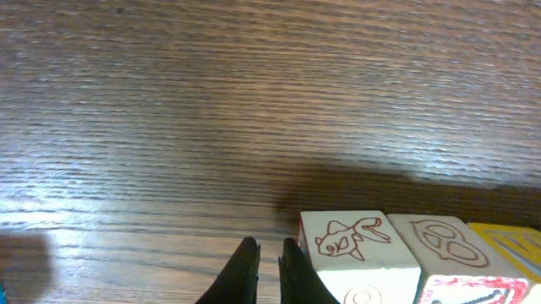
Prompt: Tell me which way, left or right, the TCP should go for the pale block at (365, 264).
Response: right

